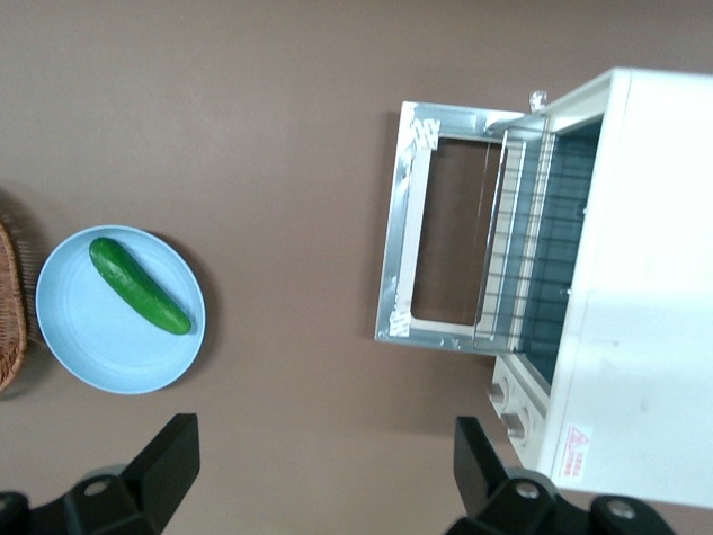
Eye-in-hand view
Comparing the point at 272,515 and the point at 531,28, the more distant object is the point at 272,515.
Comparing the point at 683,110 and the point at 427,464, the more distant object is the point at 427,464.
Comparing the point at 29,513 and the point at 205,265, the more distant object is the point at 205,265.
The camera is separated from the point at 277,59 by 528 mm.
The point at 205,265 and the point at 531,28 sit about 500 mm from each other.
